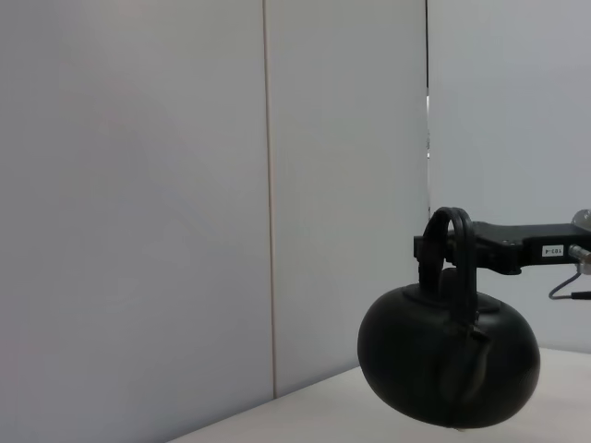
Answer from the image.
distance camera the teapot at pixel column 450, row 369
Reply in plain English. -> I'd say 399 mm.
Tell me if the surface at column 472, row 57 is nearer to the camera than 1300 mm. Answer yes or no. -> Yes.
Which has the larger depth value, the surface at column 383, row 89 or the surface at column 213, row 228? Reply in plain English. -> The surface at column 383, row 89 is further away.
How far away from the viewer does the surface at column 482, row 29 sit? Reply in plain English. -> It's roughly 910 mm from the lens.
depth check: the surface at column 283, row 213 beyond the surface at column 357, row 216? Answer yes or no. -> No.
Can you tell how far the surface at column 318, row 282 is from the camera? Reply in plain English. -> It's roughly 743 mm from the lens.
